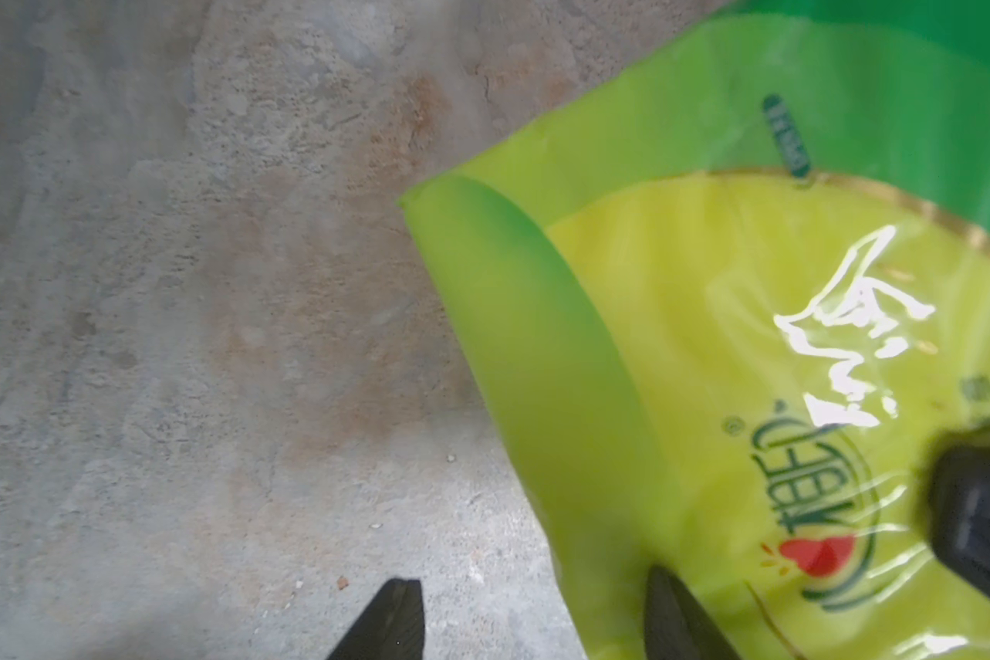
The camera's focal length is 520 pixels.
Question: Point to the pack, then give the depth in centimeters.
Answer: (738, 340), 8 cm

